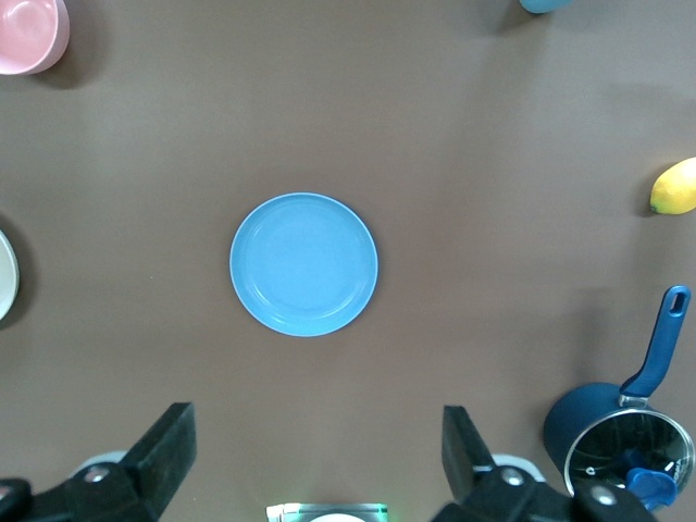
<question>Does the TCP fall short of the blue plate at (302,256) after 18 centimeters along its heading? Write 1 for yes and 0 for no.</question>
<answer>1</answer>
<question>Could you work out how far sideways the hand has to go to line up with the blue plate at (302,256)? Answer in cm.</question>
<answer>5.1 centimeters left</answer>
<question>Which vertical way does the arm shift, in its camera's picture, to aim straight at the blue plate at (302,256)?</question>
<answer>up</answer>
